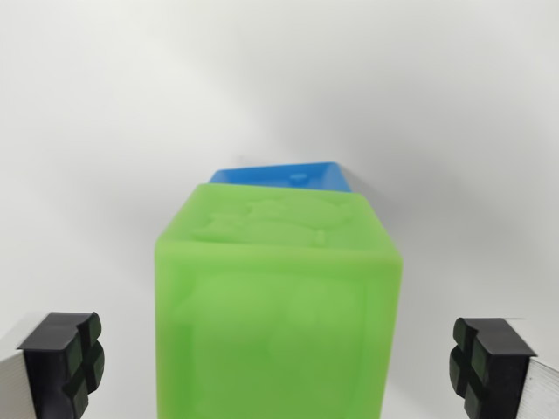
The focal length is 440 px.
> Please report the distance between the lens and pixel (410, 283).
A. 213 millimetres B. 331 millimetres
A
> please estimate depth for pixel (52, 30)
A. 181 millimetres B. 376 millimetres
A
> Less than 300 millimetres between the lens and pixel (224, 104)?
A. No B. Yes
B
